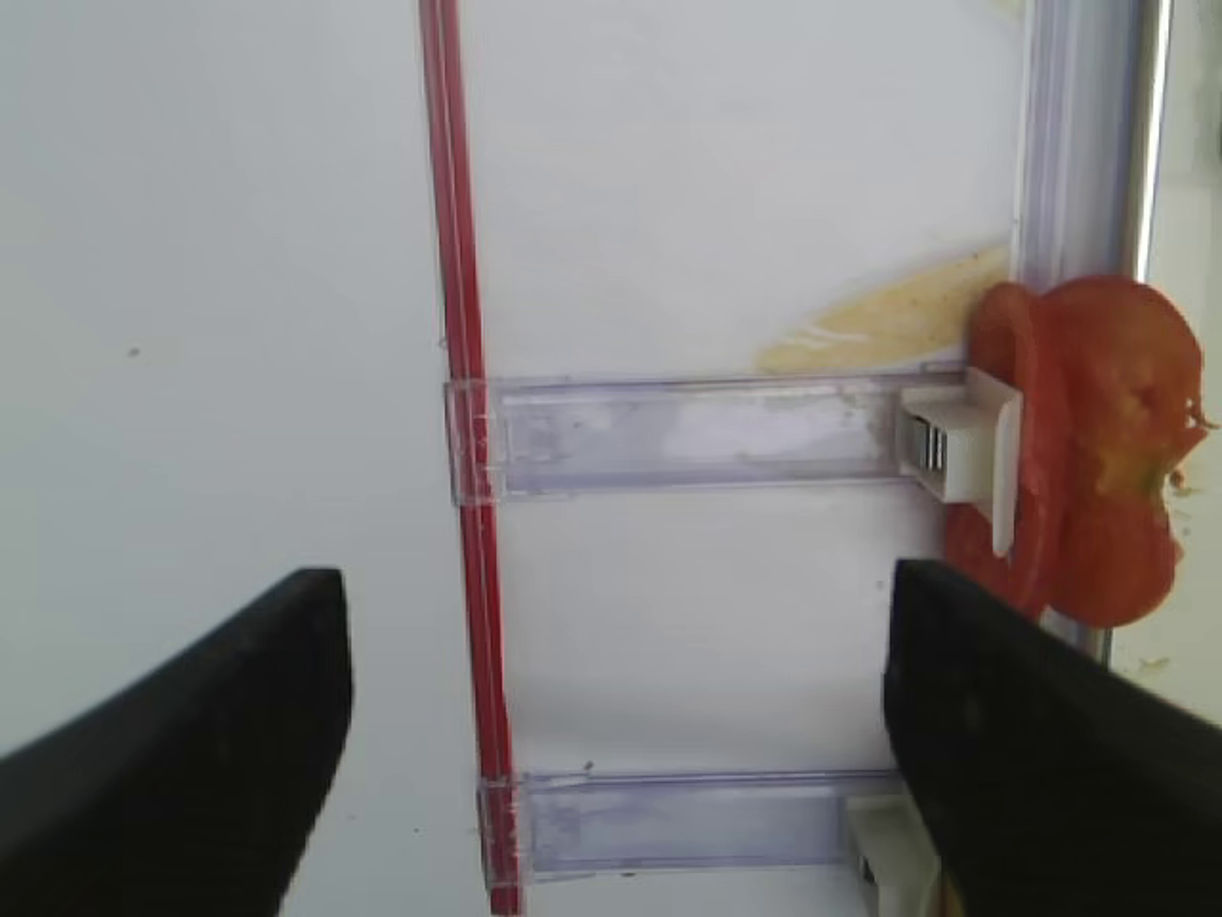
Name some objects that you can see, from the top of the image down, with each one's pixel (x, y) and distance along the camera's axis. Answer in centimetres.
1. clear plastic strip: [1072, 201], 26.4 cm
2. red tomato: [1009, 335], 24.6 cm
3. red tomato: [1133, 365], 22.7 cm
4. clear plastic strip: [547, 438], 28.5 cm
5. white plastic clip: [961, 444], 23.7 cm
6. clear plastic strip: [571, 824], 31.8 cm
7. white plastic clip: [890, 849], 28.4 cm

